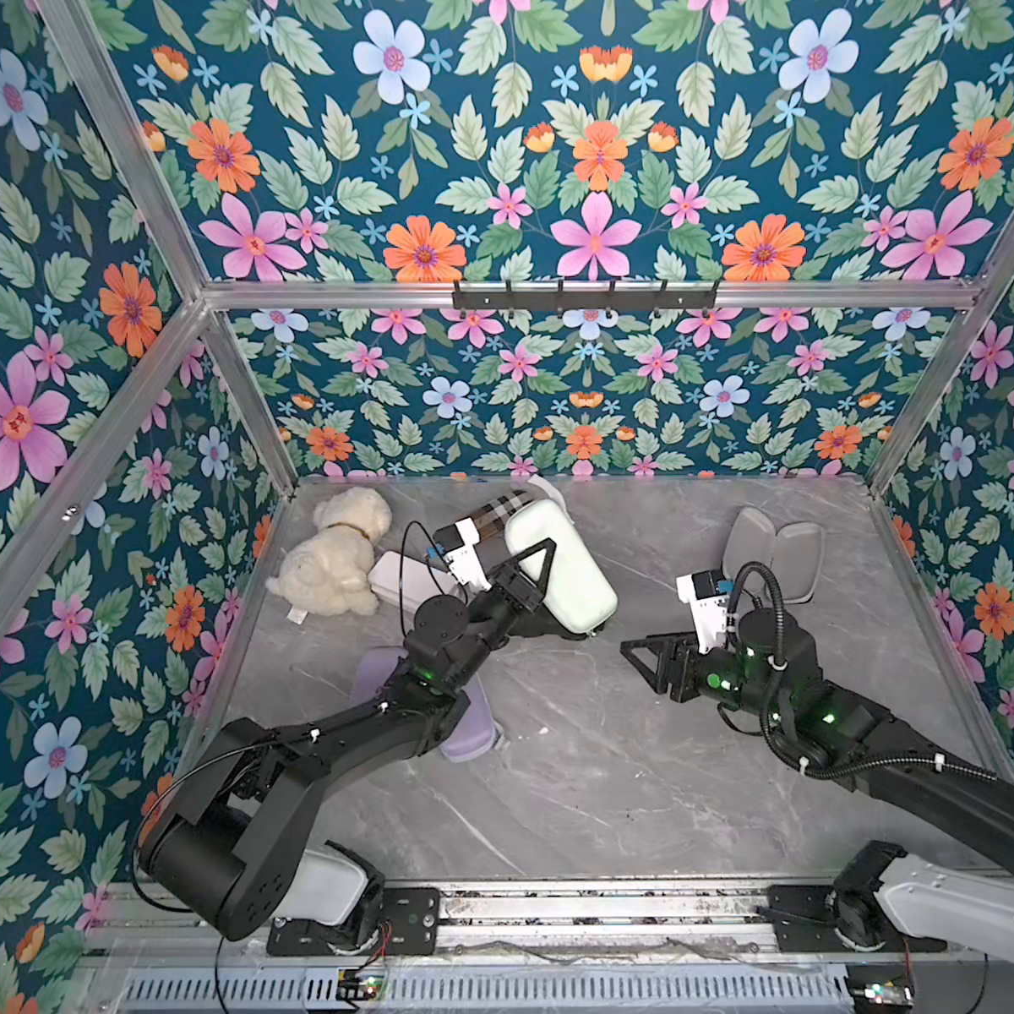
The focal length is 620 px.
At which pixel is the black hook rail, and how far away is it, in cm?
(613, 300), 94.3 cm
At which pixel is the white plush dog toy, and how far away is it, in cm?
(324, 569), 98.1 cm
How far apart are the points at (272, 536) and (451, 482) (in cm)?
36.3
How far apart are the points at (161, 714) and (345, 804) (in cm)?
30.8
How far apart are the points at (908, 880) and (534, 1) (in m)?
1.016
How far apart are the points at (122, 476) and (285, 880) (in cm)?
61.6
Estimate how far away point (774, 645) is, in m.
0.566
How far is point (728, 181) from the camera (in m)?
0.837
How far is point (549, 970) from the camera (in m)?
0.724
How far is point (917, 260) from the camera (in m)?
0.925
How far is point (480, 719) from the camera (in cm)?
89.3
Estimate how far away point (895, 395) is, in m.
1.116
